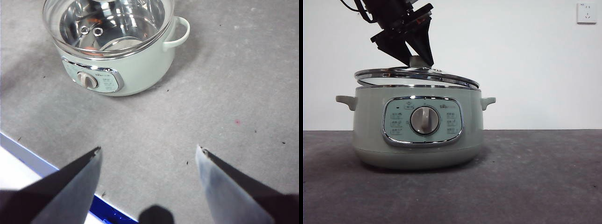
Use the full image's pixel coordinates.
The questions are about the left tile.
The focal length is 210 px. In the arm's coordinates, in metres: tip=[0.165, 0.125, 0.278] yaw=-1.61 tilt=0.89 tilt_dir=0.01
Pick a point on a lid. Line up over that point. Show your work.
Lid: pixel (140, 23)
Where the gripper would land: (159, 202)
Offset right in the picture: about -0.040 m
Offset up in the picture: about 0.368 m
Picture right, in the arm's axes = (cos(yaw), sin(yaw)) = (cos(-1.61), sin(-1.61)) = (-0.039, -0.999)
Picture up, in the arm's axes = (-sin(yaw), cos(yaw)) = (0.999, -0.039)
Move = offset right * picture right + offset up * picture up = -0.040 * (-0.039, -0.999) + 0.368 * (0.999, -0.039) = (0.369, 0.026) m
Target = tip + move = (0.165, 0.125) + (0.369, 0.026) = (0.534, 0.151) m
Length of the move = sqrt(0.369^2 + 0.026^2) = 0.370 m
Lined up to begin with (within 0.02 m)? 0.370 >= 0.02, so no
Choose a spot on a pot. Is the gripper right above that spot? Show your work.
Pot: pixel (140, 70)
Where the gripper would land: (159, 202)
Offset right in the picture: about -0.032 m
Offset up in the picture: about 0.213 m
Picture right, in the arm's axes = (cos(yaw), sin(yaw)) = (cos(-1.61), sin(-1.61)) = (-0.039, -0.999)
Picture up, in the arm's axes = (-sin(yaw), cos(yaw)) = (0.999, -0.039)
Move = offset right * picture right + offset up * picture up = -0.032 * (-0.039, -0.999) + 0.213 * (0.999, -0.039) = (0.214, 0.024) m
Target = tip + move = (0.165, 0.125) + (0.214, 0.024) = (0.379, 0.149) m
Length of the move = sqrt(0.214^2 + 0.024^2) = 0.215 m
Lined up (within 0.02 m)? 0.215 >= 0.02, so no
